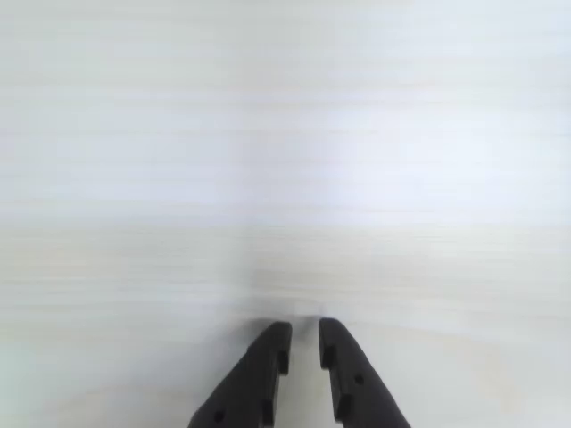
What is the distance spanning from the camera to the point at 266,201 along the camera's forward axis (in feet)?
0.40

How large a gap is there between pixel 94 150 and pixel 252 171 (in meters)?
0.06

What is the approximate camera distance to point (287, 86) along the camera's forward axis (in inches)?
4.81

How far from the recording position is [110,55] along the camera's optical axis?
0.404ft

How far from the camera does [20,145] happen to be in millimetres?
123

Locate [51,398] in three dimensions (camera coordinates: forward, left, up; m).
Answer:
(0.126, 0.085, -0.067)

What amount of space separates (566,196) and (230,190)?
0.13m

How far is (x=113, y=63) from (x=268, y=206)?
0.08 metres

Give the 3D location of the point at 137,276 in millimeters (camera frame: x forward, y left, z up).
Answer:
(124, 49, -17)

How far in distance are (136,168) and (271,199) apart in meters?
0.06

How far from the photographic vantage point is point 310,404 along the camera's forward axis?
122 mm

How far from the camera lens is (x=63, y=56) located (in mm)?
123

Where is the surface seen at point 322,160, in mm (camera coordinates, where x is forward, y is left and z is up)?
(121, -24, 29)

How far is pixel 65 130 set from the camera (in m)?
0.12

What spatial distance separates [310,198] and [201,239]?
46 mm

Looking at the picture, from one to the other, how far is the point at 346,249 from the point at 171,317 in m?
0.07

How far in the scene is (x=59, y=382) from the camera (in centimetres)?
12.5

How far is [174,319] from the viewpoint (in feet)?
0.40
